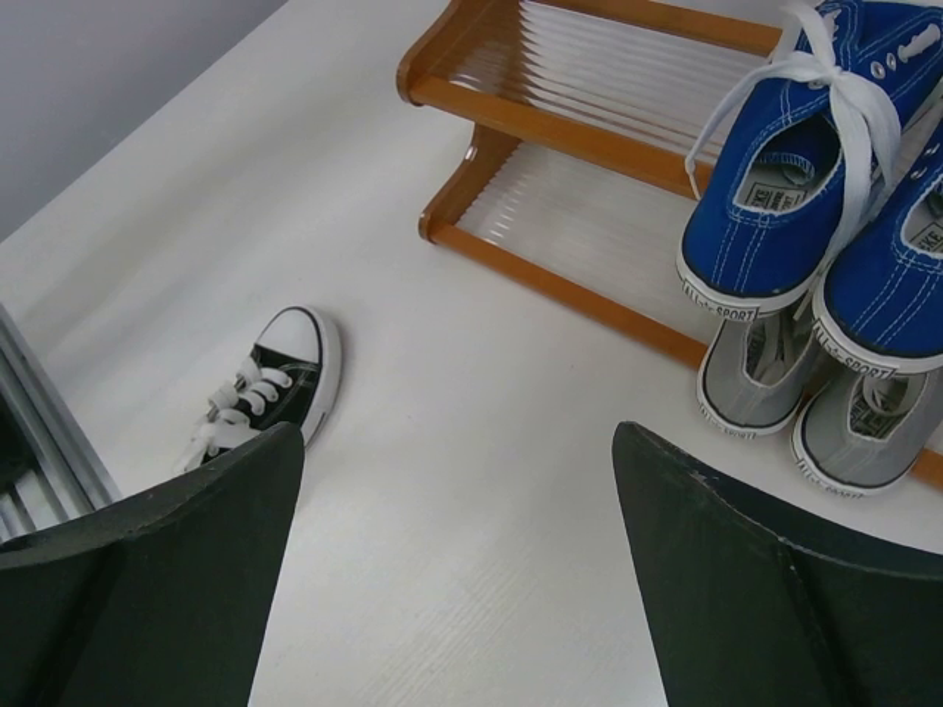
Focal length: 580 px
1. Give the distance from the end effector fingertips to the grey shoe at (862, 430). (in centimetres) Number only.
28.6
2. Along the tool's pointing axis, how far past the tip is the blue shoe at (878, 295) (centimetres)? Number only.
9.1
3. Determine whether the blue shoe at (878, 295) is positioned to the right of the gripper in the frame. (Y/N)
Y
